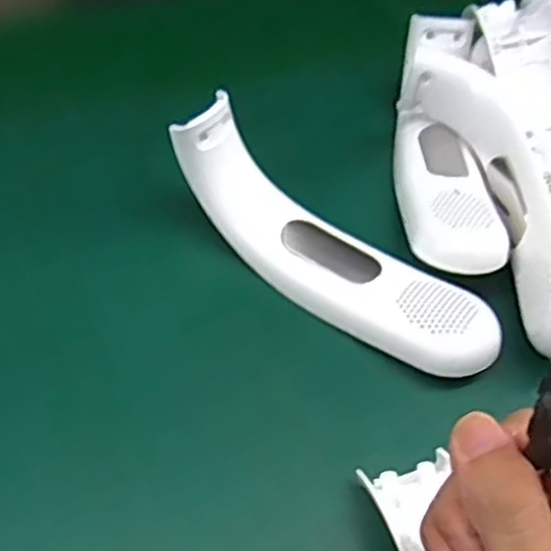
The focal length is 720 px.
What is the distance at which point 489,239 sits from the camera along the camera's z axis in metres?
0.40

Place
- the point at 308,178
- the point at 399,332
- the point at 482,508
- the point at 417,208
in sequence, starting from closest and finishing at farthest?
the point at 482,508, the point at 399,332, the point at 417,208, the point at 308,178

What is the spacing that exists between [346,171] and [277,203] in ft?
0.24

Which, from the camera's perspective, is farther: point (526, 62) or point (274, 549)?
point (526, 62)

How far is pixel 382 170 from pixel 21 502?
0.958 feet

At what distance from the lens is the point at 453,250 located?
15.31 inches

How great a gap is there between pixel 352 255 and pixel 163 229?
109mm

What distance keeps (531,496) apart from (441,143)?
0.30 metres

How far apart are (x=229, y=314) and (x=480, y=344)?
0.13 metres

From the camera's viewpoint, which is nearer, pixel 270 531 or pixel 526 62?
pixel 270 531

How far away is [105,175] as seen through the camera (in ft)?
1.45

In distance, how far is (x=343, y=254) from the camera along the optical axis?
396 mm

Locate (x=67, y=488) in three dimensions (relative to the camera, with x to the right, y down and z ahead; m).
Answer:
(-0.098, 0.100, 0.328)

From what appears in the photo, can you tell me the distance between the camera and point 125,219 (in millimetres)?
422

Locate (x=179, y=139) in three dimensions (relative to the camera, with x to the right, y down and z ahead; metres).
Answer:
(-0.051, -0.071, 0.391)

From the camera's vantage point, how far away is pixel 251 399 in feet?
1.17

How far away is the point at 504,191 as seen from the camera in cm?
42.2

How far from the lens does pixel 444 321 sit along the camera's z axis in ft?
1.20

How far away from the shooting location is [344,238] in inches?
15.90

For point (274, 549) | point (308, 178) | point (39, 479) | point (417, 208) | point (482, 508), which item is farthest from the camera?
point (308, 178)

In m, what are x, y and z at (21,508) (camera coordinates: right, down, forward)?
(-0.117, 0.107, 0.319)

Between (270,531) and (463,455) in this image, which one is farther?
(270,531)
